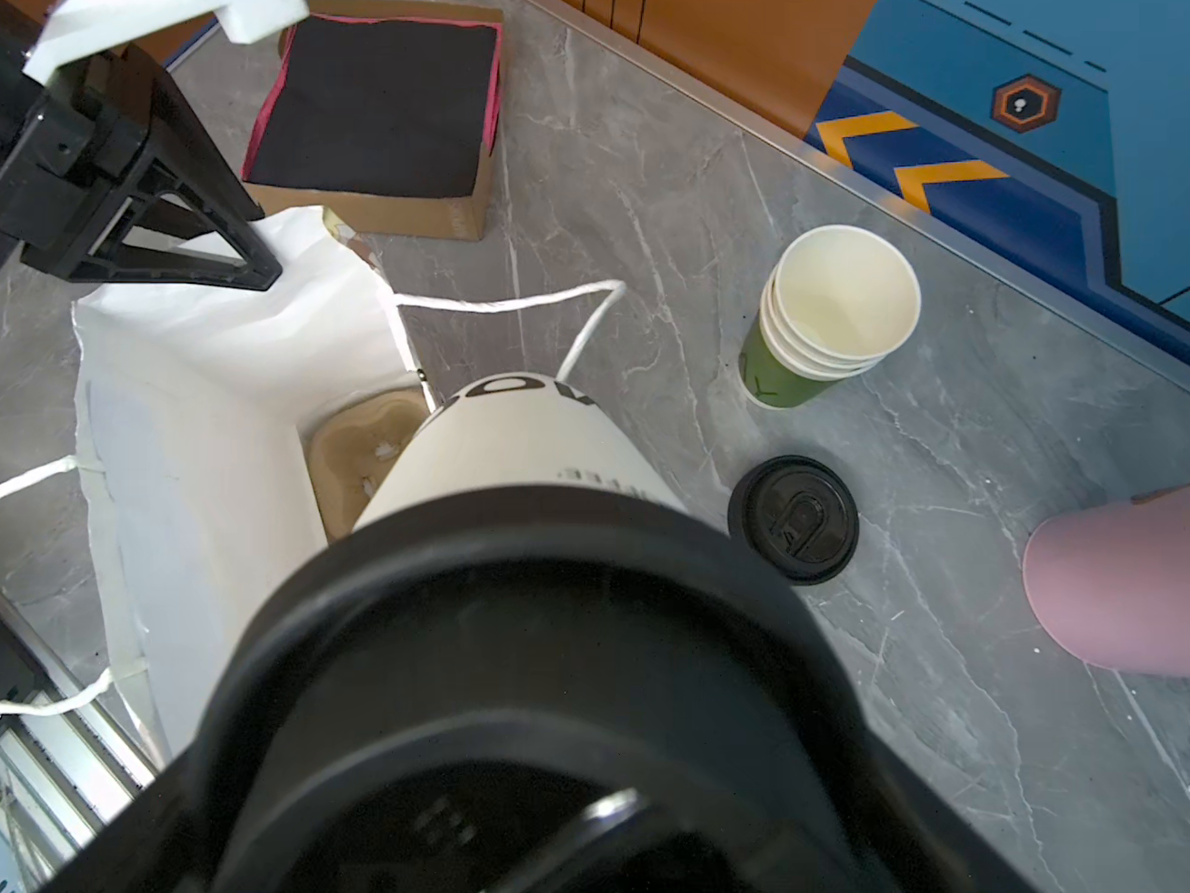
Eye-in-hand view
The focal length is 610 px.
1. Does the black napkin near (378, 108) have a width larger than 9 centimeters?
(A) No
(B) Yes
B
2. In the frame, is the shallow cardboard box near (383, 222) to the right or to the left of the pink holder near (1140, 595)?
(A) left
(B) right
A
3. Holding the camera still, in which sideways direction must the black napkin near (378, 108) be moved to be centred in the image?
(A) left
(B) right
B
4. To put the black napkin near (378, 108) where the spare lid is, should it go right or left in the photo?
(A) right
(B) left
A
